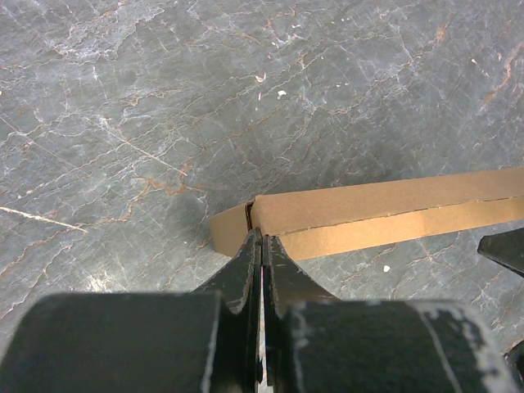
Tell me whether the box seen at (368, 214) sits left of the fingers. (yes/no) no
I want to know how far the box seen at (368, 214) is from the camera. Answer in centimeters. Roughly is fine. approximately 15 cm
